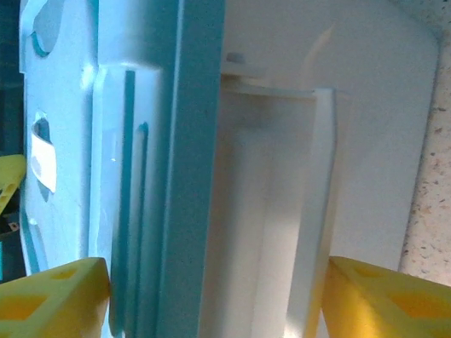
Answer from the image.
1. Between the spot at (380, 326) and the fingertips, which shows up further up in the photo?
In the photo, the fingertips appear further up.
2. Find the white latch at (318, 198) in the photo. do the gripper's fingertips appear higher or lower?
In the photo, the gripper's fingertips appear lower than the white latch at (318, 198).
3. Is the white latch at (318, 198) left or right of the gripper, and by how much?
Looks like 2.5 centimeters to the right.
